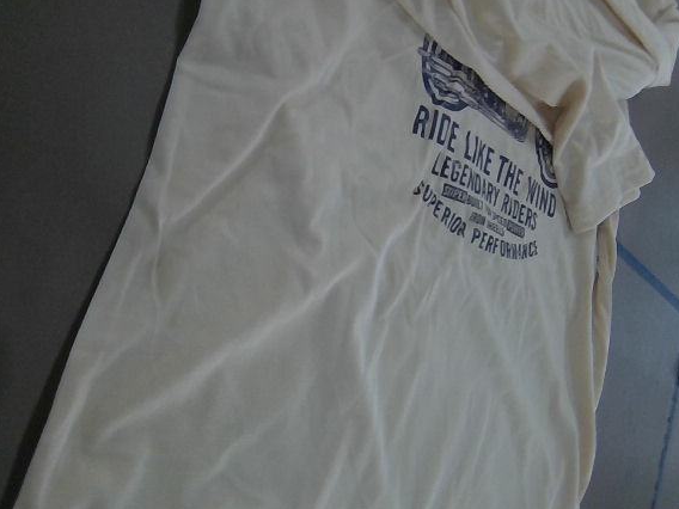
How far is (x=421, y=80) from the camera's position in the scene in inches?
11.74

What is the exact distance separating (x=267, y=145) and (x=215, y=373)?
98mm

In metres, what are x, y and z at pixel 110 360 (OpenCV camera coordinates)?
(-0.083, 0.038, 0.199)

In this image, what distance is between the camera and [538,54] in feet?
1.077

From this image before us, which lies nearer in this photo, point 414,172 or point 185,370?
point 185,370

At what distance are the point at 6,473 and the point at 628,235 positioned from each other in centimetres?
47.5

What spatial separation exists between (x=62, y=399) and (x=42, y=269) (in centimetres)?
4.5

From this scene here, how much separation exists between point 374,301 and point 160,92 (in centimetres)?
14.0

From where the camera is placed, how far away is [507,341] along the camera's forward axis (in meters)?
0.360

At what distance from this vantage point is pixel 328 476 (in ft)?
0.875

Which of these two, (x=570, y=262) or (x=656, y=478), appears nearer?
(x=570, y=262)

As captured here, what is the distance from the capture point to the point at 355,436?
0.909 ft

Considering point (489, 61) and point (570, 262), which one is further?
point (570, 262)

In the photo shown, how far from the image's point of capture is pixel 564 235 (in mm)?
405

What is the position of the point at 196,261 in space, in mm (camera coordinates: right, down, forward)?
(-56, 3, 219)

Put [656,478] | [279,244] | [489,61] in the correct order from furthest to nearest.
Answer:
[656,478], [489,61], [279,244]

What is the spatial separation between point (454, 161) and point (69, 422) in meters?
0.233

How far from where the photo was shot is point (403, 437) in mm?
300

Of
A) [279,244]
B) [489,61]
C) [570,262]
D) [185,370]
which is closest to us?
[185,370]

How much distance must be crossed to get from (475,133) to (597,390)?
9.06 inches

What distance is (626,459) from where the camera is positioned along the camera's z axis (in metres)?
0.501

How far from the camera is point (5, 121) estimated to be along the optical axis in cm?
17.7

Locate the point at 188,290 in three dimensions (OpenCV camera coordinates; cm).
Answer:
(-5.9, 1.4, 21.8)
